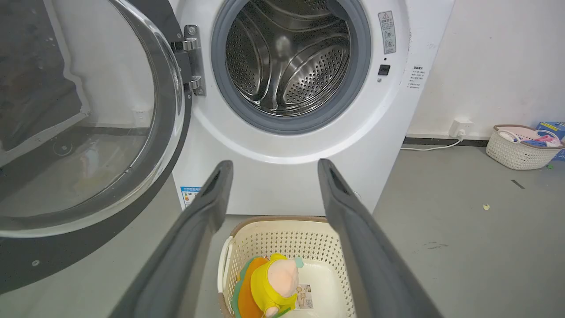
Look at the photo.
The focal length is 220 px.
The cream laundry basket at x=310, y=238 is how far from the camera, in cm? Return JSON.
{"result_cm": 55.0}

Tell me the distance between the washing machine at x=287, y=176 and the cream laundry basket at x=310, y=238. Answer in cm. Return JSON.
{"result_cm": 17.2}

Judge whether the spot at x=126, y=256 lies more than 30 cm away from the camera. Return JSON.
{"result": true}

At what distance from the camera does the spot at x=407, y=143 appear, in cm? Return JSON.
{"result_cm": 115.3}

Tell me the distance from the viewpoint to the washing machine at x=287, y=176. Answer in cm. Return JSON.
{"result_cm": 59.5}

